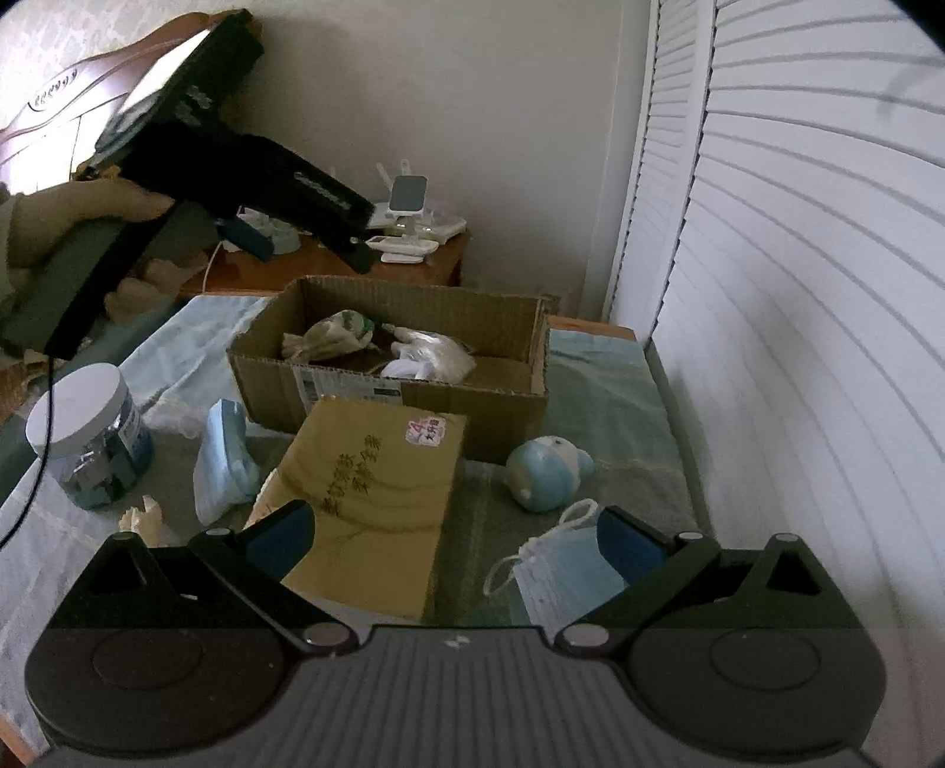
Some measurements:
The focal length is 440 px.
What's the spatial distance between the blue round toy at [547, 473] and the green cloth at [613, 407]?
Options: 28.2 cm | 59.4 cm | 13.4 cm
13.4 cm

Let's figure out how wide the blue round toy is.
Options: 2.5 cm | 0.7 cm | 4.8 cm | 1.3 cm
4.8 cm

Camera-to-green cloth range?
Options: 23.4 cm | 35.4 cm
35.4 cm

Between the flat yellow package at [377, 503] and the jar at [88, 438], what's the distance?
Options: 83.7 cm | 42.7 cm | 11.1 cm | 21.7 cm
21.7 cm

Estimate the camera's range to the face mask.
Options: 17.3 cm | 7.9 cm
17.3 cm

